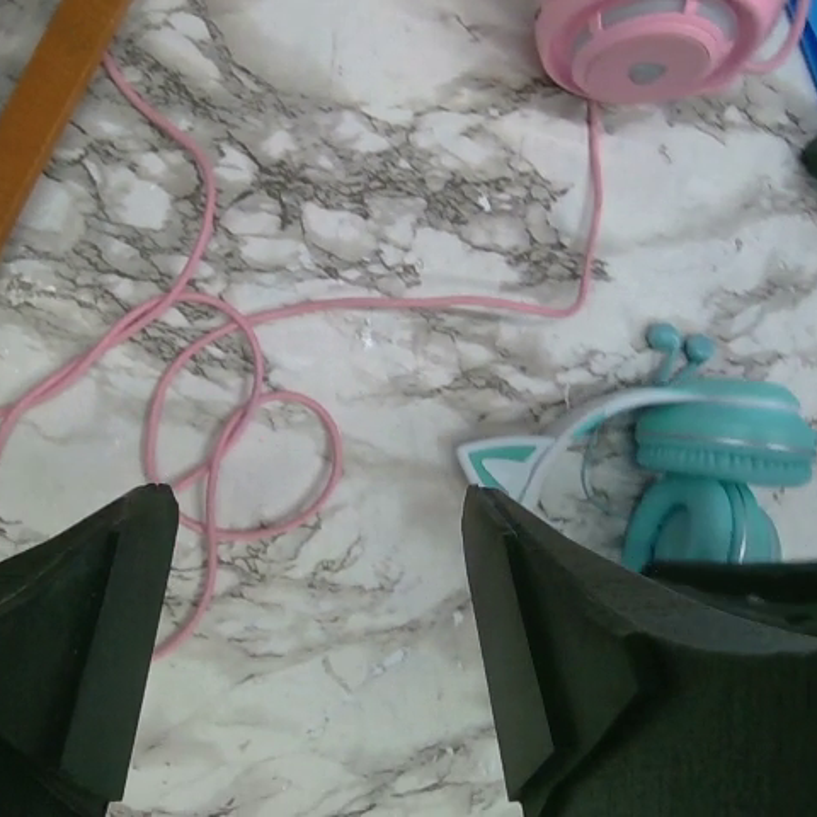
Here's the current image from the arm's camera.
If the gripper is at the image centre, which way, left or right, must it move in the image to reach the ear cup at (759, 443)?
right

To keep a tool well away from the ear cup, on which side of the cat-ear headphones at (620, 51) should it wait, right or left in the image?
left

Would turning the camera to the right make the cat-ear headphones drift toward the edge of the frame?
no

